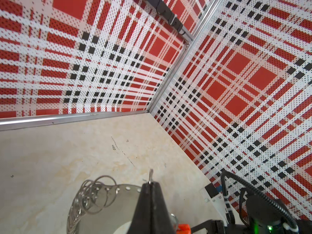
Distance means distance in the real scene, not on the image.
(1) Now find how far the point at (290, 18) is from the point at (283, 165).
Solution: 0.546 m.
(2) what depth is the point at (230, 187) at
Solution: 0.689 m.
(3) Estimate the distance from the camera to the point at (133, 166).
Solution: 0.477 m.
(4) How far from the point at (19, 204) is the point at (230, 187)?
Solution: 0.804 m.
(5) Give me the range from the camera to the point at (273, 84).
Solution: 0.562 m.
(6) Depth estimate for the point at (19, 204), please.
Solution: 0.256 m.
(7) Find the depth of the point at (290, 18).
Solution: 0.518 m.
(8) Which has the larger depth value, the point at (283, 165) or the point at (64, 13)?
Solution: The point at (283, 165).
